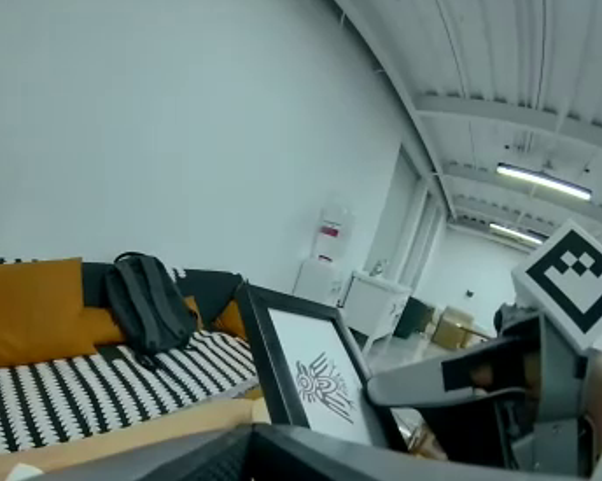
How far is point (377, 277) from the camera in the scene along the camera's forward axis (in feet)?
10.961

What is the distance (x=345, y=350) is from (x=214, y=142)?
140.6cm

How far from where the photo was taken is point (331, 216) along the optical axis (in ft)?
7.181

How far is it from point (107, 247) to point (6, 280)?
1.559 feet

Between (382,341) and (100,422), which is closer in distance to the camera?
(100,422)

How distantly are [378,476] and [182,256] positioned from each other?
143.5 cm

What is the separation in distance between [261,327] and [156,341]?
3.095ft

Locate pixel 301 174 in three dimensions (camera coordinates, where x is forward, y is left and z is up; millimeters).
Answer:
(2003, -13, 496)

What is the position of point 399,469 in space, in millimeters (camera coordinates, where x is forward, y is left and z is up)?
(60, -33, -65)

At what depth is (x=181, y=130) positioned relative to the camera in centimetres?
120.0

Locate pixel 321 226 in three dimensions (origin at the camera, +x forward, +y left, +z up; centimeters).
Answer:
(221.5, -16.5, 11.6)

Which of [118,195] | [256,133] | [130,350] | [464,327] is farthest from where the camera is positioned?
[464,327]

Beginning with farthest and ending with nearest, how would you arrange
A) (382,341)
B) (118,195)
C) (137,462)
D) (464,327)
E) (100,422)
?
(464,327) → (382,341) → (118,195) → (100,422) → (137,462)

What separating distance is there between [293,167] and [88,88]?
134.3 centimetres

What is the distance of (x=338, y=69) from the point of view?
2114mm

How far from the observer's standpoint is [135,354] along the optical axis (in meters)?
0.811

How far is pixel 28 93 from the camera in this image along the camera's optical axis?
633mm

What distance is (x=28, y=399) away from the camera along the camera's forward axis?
393 millimetres

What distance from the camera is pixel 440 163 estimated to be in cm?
454.3

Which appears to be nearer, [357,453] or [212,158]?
[357,453]

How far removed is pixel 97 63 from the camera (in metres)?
0.819

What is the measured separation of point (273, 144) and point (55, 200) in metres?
1.297

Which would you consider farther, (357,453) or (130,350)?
(130,350)
